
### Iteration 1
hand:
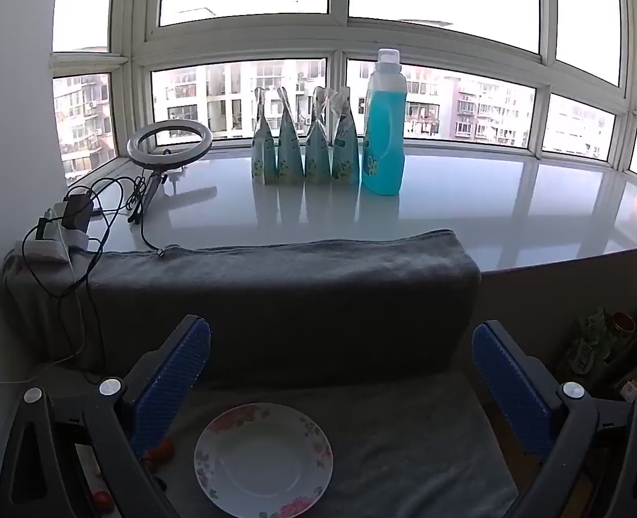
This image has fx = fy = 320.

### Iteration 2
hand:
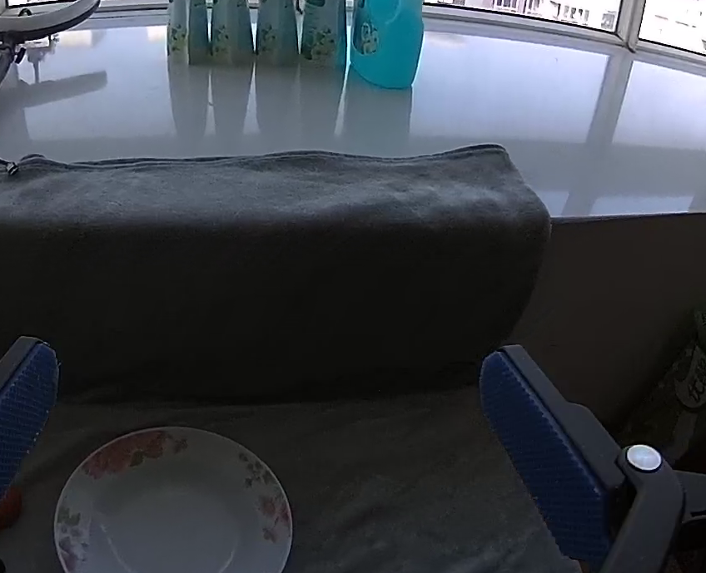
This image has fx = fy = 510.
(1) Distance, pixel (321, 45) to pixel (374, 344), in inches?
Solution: About 16.7 inches, straight-line.
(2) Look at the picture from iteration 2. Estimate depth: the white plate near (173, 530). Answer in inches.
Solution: About 14.1 inches.
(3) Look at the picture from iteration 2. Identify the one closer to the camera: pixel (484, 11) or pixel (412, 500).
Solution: Pixel (412, 500) is closer to the camera.
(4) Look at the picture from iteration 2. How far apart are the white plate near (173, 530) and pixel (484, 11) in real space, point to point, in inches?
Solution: Looks like 46.5 inches.
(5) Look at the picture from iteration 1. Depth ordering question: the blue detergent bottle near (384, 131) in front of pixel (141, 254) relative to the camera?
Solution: no
